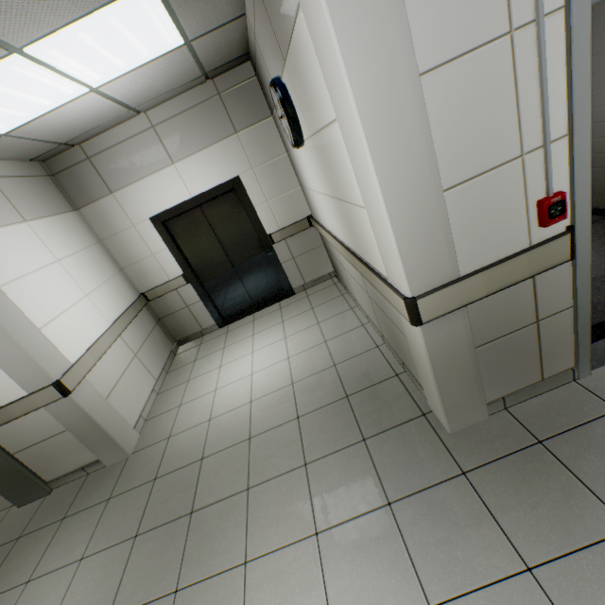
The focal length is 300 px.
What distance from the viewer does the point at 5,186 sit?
10.9ft

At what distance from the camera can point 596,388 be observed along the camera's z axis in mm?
1995

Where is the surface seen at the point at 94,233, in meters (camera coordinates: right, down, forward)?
(-3.10, -1.02, 4.50)

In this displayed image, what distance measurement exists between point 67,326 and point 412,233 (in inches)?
145

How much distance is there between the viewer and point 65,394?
2930 mm

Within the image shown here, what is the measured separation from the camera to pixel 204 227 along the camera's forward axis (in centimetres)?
483

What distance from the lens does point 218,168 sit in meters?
4.43

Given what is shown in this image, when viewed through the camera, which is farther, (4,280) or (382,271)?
(4,280)

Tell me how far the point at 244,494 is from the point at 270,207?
3.82 metres

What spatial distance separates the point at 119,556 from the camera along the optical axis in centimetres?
235

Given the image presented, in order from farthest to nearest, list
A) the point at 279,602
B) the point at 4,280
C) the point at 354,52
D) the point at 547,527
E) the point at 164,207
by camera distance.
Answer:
the point at 164,207 → the point at 4,280 → the point at 279,602 → the point at 547,527 → the point at 354,52

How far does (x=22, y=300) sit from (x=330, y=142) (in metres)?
3.24

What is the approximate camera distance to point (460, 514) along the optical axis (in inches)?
67.3

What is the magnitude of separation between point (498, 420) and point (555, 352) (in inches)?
22.9

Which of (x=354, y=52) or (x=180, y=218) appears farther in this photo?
(x=180, y=218)

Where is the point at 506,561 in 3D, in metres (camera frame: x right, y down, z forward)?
(1.00, 1.27, 1.48)

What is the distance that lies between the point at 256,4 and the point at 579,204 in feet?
8.36

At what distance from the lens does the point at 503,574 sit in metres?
1.45

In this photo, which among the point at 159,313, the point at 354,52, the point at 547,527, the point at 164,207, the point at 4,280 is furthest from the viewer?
the point at 159,313

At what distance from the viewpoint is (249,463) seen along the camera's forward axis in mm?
2611

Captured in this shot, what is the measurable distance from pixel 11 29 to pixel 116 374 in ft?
10.5

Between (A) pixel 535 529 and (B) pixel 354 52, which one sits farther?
(A) pixel 535 529

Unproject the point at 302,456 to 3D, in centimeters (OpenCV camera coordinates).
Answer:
(0, 125, 246)
